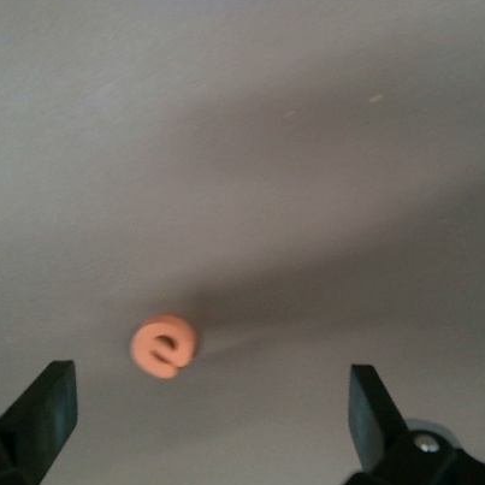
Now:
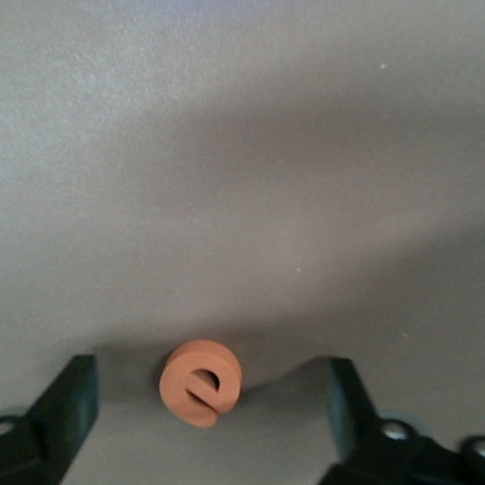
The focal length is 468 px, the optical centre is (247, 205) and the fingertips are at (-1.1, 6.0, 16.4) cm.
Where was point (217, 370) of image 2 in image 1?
[174, 336]
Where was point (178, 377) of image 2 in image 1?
[143, 342]
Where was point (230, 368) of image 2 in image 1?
[186, 335]
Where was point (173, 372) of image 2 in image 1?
[139, 338]
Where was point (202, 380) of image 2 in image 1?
[162, 344]
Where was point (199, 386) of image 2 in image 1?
[159, 349]
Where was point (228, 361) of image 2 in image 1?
[184, 329]
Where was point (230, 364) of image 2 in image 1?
[186, 331]
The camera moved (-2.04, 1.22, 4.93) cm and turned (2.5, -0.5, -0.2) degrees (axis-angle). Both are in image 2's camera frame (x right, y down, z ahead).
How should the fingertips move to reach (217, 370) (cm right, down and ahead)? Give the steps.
Match in image 1: (174, 336)
Lens distortion: small
Without the rotation = (174, 336) rotated by (-2.5, 0.5, 0.2) degrees = (177, 358)
Shift in x = 177 - 217 = -40 px
Pixels from centre = 177 - 247 = -70 px
Depth = (focal length * move right - pixels from centre * move ahead) / shift = (468 * (-2.04) - (-70) * 4.93) / (-40) = (-954.72 - (-345.1)) / (-40) = -609.62 / (-40) = 15.2 cm
Right of the camera = (x - centre x) * depth / focal length = (217 - 247) * 15.2 / 468 = -1.0 cm
Down from the camera = (y - centre y) * depth / focal length = (370 - 205) * 15.2 / 468 = 5.4 cm
From the fingertips = (right, down, depth) - fingertips = (-1.0, 5.4, 15.2) - (-1.1, 6.0, 16.4) = (0.1, -0.6, -1.2) cm
Would the fingertips close on that exact spot? yes
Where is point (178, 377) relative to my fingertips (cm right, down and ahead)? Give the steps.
Match in image 1: (143, 342)
Lens distortion: small
Without the rotation = (143, 342) rotated by (-2.5, 0.5, 0.2) degrees = (145, 364)
Shift in x = 145 - 178 = -33 px
Pixels from centre = 145 - 247 = -102 px
Depth = (focal length * move right - pixels from centre * move ahead) / shift = (468 * (-2.04) - (-102) * 4.93) / (-33) = (-954.72 - (-502.86)) / (-33) = -451.86 / (-33) = 13.7 cm
Right of the camera = (x - centre x) * depth / focal length = (178 - 247) * 13.7 / 468 = -2.0 cm
Down from the camera = (y - centre y) * depth / focal length = (377 - 205) * 13.7 / 468 = 5.0 cm
From the fingertips = (right, down, depth) - fingertips = (-2.0, 5.0, 13.7) - (-1.1, 6.0, 16.4) = (-0.9, -1.0, -2.7) cm
Would the fingertips close on that exact spot? maybe
